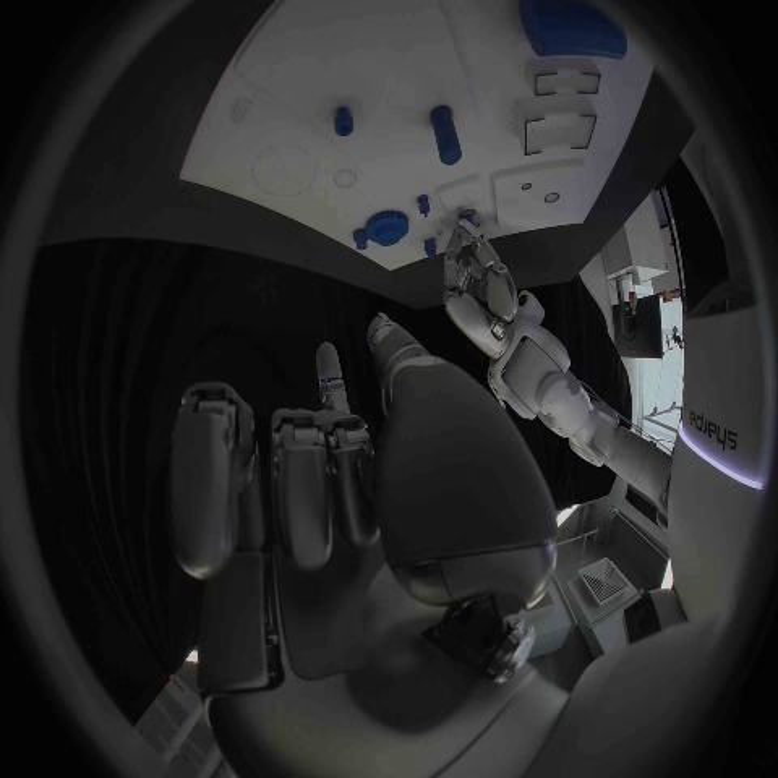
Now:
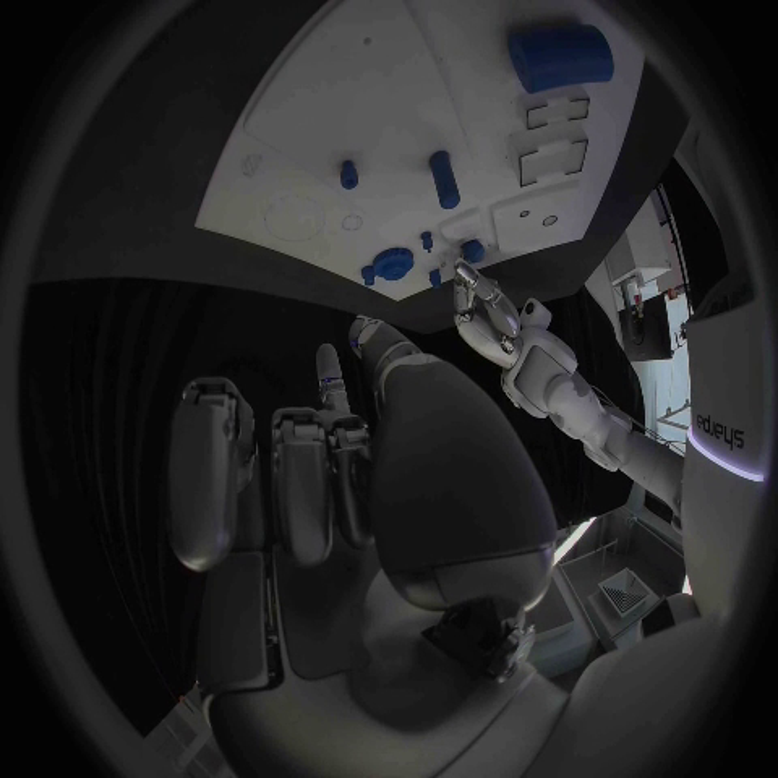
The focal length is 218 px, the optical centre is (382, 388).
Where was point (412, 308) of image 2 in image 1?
[404, 280]
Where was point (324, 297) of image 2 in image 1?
[314, 261]
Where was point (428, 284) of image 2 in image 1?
[423, 254]
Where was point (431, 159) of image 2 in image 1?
[433, 113]
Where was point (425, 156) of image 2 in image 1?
[426, 109]
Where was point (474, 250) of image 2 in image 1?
[471, 221]
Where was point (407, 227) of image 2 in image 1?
[403, 188]
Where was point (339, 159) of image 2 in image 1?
[334, 105]
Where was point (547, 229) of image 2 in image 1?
[548, 206]
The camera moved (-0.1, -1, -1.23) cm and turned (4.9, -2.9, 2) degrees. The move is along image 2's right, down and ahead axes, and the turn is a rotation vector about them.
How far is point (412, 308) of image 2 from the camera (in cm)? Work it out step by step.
Same point in image 1: (404, 280)
Lens distortion: too large to triangulate
Depth ≈ 56.0 cm
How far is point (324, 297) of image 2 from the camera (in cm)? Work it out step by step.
Same point in image 1: (314, 261)
Lens distortion: too large to triangulate
Depth ≈ 39.6 cm
